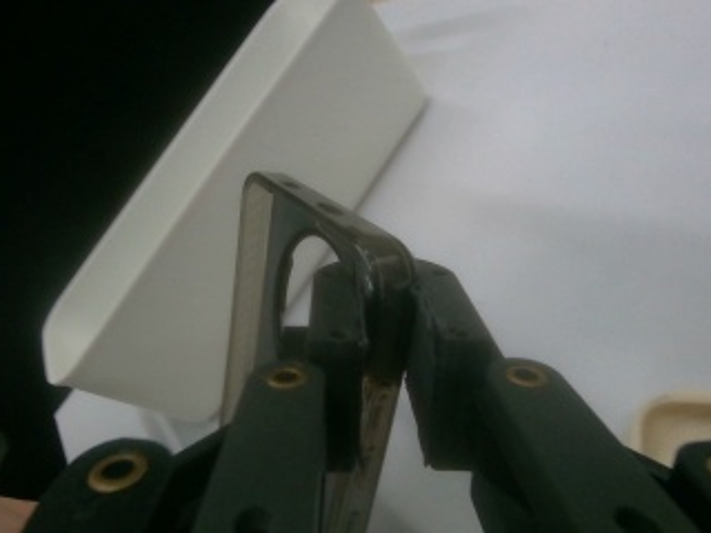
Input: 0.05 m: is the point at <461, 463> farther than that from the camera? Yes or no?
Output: Yes.
